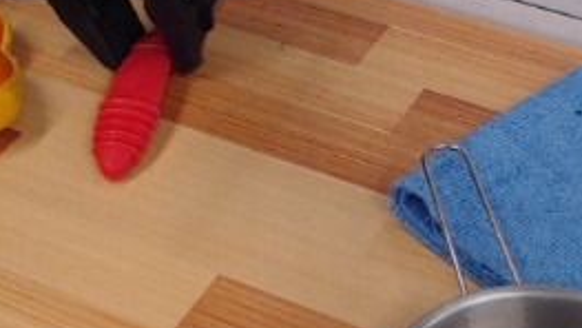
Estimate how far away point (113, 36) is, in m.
0.548
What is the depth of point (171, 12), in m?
0.511
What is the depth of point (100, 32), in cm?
53.6
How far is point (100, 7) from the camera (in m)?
0.538
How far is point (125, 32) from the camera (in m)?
0.557
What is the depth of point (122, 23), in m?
0.555
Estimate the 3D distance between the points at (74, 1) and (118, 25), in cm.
3.7
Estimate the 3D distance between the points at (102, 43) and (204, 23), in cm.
4.2
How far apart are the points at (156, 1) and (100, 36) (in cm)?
4.1
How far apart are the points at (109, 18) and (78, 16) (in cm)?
2.2
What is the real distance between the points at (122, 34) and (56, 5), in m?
0.041
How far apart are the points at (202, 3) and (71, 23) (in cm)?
5.2
